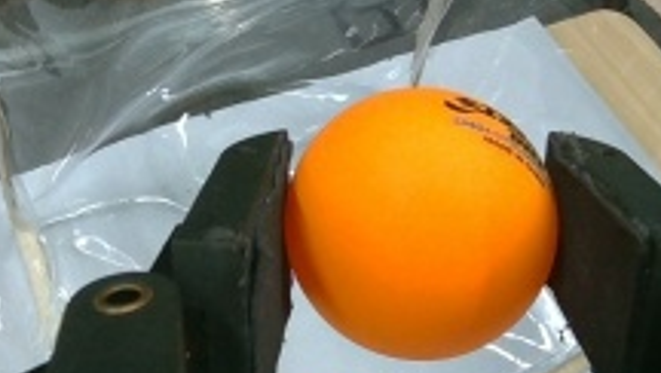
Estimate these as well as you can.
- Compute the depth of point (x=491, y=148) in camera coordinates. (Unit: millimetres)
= 80
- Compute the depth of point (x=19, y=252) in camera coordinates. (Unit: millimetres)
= 344
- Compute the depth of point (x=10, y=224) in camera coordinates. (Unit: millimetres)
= 347
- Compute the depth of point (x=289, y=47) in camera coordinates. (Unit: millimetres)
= 317
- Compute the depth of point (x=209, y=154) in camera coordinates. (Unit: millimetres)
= 379
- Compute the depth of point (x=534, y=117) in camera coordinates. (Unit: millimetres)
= 421
